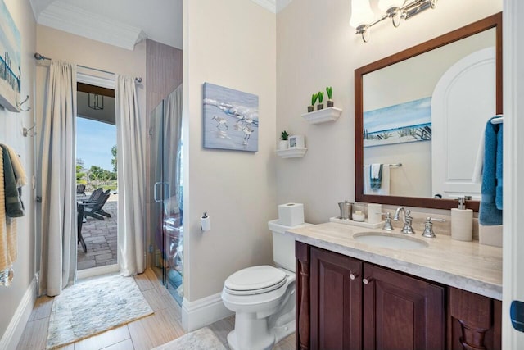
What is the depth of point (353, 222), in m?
1.548
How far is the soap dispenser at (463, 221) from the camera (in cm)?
119.0
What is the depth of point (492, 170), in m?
0.785
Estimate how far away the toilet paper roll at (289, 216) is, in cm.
189.3
